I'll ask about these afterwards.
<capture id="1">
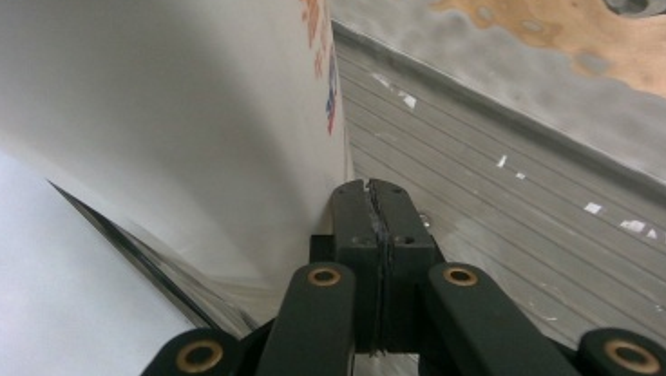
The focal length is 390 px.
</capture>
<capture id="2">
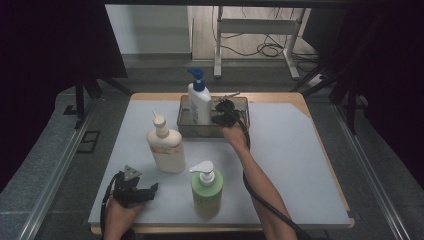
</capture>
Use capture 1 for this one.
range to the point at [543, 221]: 6 inches
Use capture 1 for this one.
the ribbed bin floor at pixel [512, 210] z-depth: 7 inches
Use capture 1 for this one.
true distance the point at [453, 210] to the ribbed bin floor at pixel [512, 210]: 1 inch
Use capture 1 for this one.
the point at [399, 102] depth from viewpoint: 8 inches
